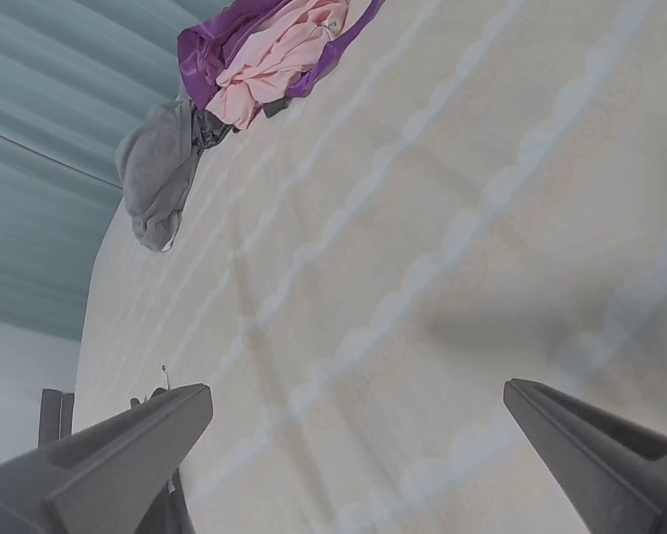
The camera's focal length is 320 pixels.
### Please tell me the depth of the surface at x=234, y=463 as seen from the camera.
23.0 centimeters

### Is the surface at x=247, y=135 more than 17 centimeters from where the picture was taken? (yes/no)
Yes

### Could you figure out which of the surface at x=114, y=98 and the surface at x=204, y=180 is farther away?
The surface at x=114, y=98

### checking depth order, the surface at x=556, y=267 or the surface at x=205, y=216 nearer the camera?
The surface at x=556, y=267

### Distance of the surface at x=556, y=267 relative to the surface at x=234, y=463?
25.4 centimeters

